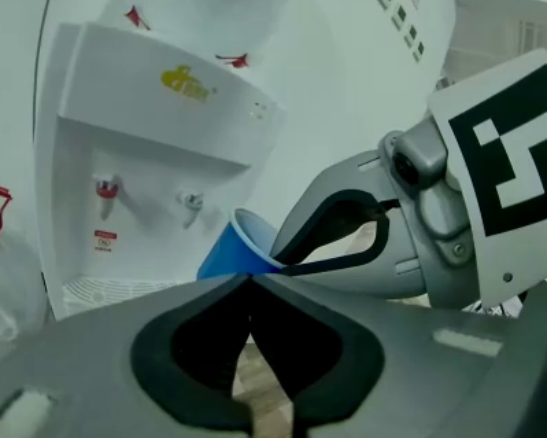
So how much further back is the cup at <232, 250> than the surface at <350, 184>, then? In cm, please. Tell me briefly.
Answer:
by 2.1 centimetres
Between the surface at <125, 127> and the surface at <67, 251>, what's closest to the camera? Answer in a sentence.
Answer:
The surface at <125, 127> is nearer the lens.
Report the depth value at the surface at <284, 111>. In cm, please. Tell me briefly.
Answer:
Maybe 25.8 centimetres.
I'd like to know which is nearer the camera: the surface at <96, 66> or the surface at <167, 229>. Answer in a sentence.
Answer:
It looks like the surface at <96, 66> is nearer.
